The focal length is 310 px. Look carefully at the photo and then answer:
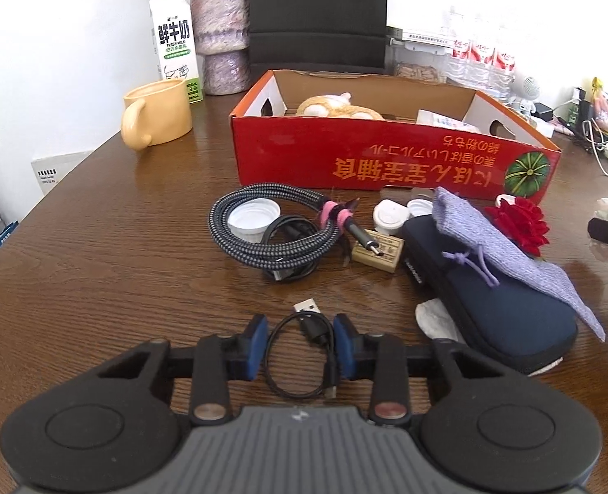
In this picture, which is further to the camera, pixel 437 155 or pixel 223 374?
pixel 437 155

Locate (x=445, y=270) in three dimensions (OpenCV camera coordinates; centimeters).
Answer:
(7.8, 1.3, 15.7)

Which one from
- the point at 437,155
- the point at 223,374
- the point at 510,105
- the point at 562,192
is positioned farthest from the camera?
the point at 510,105

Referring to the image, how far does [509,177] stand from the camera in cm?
24.9

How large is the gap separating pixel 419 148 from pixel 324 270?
135 mm

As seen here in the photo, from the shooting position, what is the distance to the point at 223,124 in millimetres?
421

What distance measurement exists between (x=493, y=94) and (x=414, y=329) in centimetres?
55.1

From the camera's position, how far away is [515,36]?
0.456 m

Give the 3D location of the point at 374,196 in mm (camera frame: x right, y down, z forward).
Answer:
(64, -46, 271)

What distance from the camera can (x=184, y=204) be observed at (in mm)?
266

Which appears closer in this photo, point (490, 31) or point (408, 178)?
point (408, 178)

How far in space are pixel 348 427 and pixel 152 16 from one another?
24.76 inches

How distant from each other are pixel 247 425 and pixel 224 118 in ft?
1.547

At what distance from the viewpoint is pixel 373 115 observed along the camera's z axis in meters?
0.291

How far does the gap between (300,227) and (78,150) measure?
98.6 centimetres

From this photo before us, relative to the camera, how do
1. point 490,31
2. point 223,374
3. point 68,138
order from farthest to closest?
1. point 68,138
2. point 490,31
3. point 223,374

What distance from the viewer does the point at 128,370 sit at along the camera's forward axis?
0.250ft

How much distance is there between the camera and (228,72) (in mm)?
531

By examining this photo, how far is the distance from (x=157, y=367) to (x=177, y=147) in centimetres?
35.6

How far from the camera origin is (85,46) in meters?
0.551

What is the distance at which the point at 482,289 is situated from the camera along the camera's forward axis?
13.5 cm

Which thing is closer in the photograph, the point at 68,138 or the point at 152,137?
the point at 152,137

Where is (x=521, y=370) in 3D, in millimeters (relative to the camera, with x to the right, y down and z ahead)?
(100, 57, 107)
